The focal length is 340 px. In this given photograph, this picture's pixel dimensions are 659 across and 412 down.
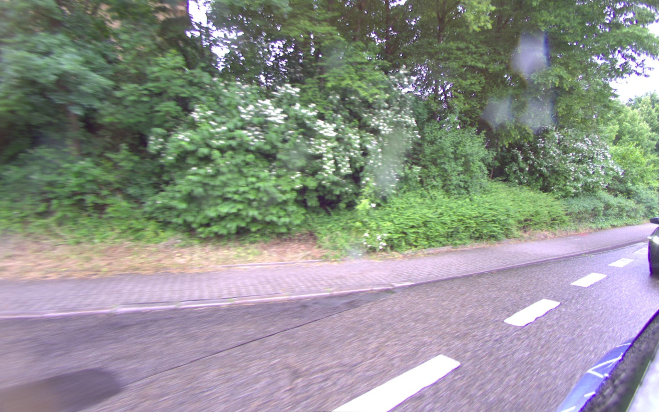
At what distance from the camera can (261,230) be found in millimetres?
8040

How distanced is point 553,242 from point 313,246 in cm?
784

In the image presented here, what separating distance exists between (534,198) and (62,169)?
13973mm

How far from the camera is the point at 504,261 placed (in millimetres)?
7915

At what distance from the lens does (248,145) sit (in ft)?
23.5

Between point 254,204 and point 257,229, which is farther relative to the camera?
point 257,229

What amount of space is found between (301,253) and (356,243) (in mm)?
1444

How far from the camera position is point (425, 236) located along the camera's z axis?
9.08 meters

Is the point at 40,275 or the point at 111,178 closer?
the point at 40,275

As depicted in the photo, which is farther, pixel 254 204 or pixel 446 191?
pixel 446 191

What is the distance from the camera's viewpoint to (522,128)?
1340 cm

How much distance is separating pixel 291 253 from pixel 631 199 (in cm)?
2014

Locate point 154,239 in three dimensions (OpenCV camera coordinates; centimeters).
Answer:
(-373, 78, 745)

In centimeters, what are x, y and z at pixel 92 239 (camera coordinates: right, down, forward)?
(-491, 75, 720)

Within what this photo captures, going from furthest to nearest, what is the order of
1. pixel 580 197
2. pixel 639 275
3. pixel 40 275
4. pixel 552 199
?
pixel 580 197 → pixel 552 199 → pixel 639 275 → pixel 40 275

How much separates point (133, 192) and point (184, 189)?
1.54m

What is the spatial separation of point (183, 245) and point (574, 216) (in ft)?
47.0

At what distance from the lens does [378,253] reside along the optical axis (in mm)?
8144

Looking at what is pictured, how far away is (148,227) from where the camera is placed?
24.6 ft

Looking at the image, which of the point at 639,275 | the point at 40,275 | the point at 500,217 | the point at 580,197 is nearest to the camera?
the point at 40,275

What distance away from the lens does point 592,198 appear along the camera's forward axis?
1457 centimetres

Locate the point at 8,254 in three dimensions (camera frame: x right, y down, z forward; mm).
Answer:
(-5894, 933, 6340)

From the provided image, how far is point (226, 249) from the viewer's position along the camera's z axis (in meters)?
7.51
